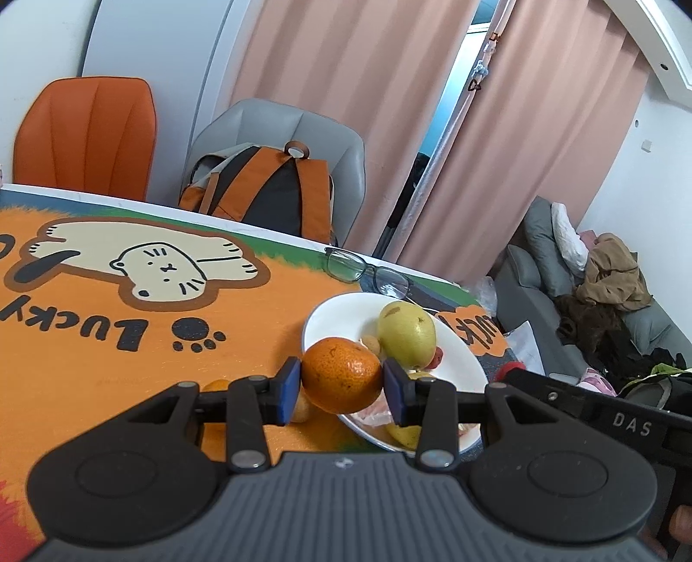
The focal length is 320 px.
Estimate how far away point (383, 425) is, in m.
0.250
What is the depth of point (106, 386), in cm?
19.8
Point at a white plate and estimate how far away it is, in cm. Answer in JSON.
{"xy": [349, 314], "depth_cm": 34.8}
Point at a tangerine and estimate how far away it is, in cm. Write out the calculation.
Location: (340, 371)
Endpoints: (341, 337), (341, 413)
Size in pixels = 413 - 337 = 76 px
Real size: about 3.4 cm
Distance = focal length * real size / size in pixels = 320 * 3.4 / 76 = 14.3 cm
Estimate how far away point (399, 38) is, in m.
1.127
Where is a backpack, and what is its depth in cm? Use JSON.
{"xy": [251, 184], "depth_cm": 66.7}
